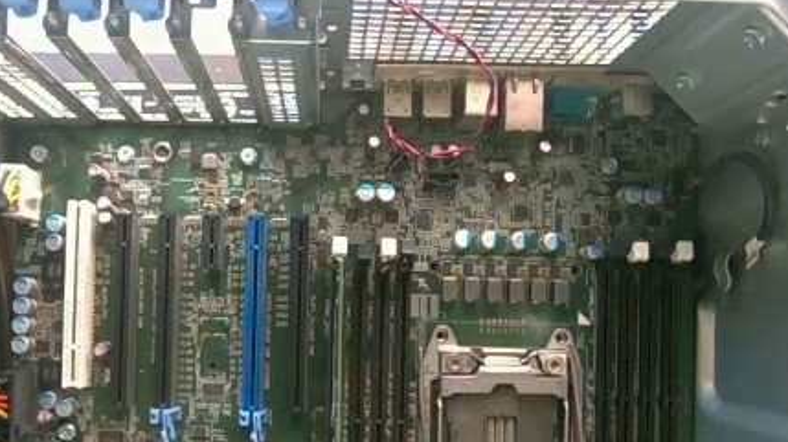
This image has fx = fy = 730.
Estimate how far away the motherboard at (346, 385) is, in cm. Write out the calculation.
True size ≈ 30.7 cm
Edge pixels: (41, 385), (691, 385)
Size in the image = 691 − 41 = 650 px
Depth = focal length × true size / size in the image = 730 × 30.7 / 650 = 34.5 cm
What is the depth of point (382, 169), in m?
0.345
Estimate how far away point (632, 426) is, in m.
0.339
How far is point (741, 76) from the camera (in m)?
0.252
